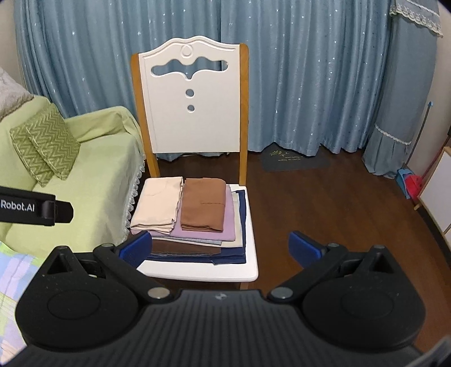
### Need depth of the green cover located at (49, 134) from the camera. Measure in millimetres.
803 millimetres

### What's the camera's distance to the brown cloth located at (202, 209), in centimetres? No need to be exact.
53 centimetres

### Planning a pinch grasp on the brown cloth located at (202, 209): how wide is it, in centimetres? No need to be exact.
11 centimetres

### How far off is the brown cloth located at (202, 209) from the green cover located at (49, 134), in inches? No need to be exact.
36 inches

